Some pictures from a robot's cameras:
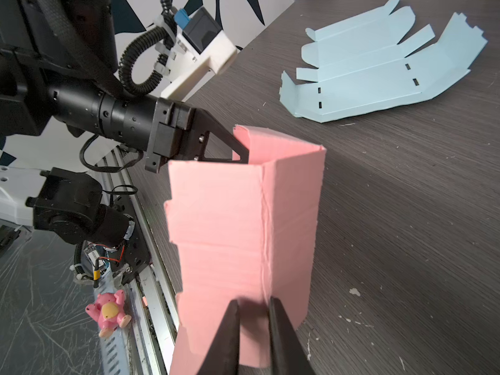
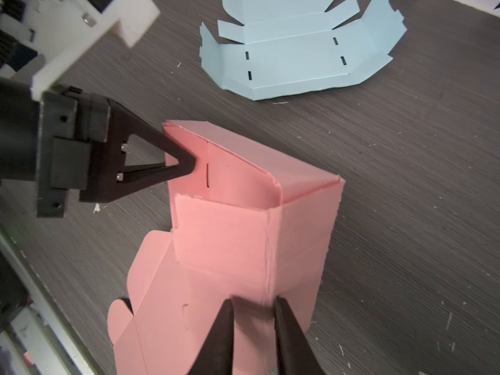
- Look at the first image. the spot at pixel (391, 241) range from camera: 239 millimetres.
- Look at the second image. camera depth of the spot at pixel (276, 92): 301 millimetres.
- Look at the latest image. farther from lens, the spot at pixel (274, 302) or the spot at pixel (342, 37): The spot at pixel (342, 37).
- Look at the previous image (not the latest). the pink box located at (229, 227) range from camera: 92 millimetres.
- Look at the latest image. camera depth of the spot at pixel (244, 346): 67 millimetres.
